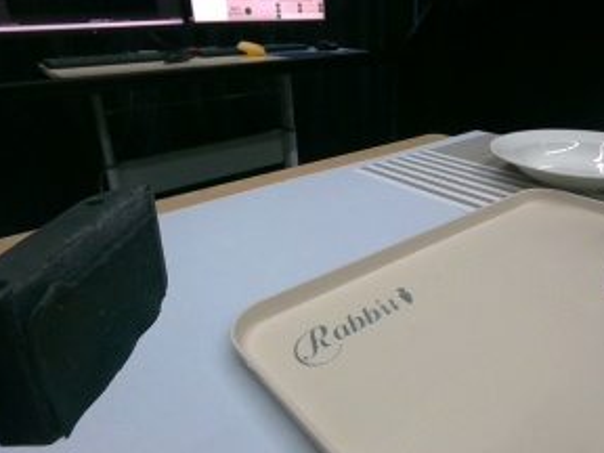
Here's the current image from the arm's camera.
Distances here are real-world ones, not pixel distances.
Input: How far is the spot at pixel 340,430 away from the spot at pixel 256,28?
Output: Best guess: 182.0 cm.
Input: How far is the spot at pixel 437,175 away from the spot at pixel 544,175?
Output: Best guess: 14.4 cm.
Input: How far is the spot at pixel 313,114 away from the spot at pixel 277,223?
Output: Best guess: 166.3 cm.
Input: Determine the additional camera distance of the spot at pixel 437,175 over the spot at pixel 544,175.
Output: Something like 11.5 cm.
Input: In this image, is the spot at pixel 256,28 over 300 cm away from the camera? Write 1 for yes and 0 for no.
Output: 0
Input: camera to the spot at pixel 548,311 longer than camera to the spot at pixel 313,114? Write 1 for yes and 0 for no.
Output: 0
Input: What's the range from the camera to the spot at pixel 340,430?
Output: About 22.9 cm from the camera.
